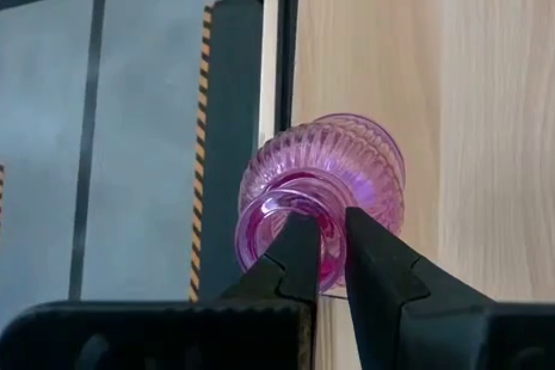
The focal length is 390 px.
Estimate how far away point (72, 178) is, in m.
1.653
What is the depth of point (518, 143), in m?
0.243
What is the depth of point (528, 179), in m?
0.239
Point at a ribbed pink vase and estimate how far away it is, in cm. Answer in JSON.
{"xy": [327, 167], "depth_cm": 11.9}
